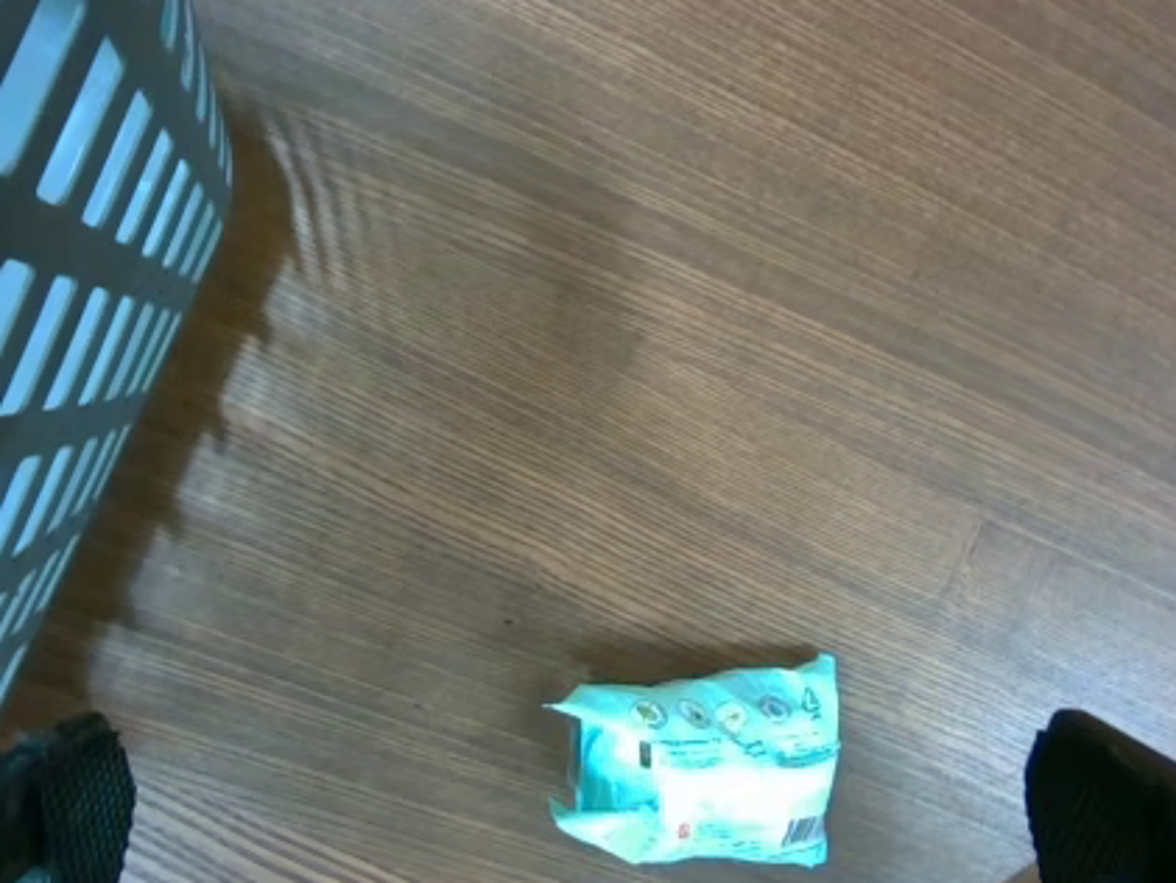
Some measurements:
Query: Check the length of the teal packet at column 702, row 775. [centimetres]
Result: 9.7 centimetres
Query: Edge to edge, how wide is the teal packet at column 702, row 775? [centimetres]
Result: 6.0 centimetres
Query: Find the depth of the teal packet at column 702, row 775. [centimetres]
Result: 31.1 centimetres
